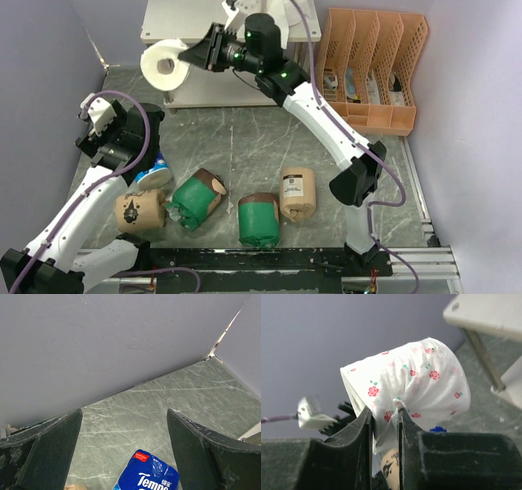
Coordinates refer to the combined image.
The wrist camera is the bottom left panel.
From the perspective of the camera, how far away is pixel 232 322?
20.78 inches

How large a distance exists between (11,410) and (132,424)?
292 mm

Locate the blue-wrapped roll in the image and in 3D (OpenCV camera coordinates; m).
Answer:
(146, 474), at (0.029, 0.139, 0.275)

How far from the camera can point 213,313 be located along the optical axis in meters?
0.442

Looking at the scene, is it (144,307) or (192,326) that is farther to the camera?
(192,326)

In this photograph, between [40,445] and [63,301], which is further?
[63,301]

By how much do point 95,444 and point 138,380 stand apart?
24.5 centimetres

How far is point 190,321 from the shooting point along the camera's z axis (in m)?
0.421

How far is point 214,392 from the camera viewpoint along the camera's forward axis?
1.701 feet

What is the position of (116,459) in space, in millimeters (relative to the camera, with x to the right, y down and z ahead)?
(-32, 160, 381)

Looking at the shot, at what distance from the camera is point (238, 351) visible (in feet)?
1.799

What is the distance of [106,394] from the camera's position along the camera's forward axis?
19.54 inches

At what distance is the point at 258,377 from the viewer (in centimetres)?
52.3

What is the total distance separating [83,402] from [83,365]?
147mm

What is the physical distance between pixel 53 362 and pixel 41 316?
0.097m

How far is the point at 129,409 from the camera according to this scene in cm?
45.8

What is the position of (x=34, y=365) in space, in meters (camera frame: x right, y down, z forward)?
(-0.181, -0.052, 0.299)

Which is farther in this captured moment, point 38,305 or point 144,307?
point 144,307
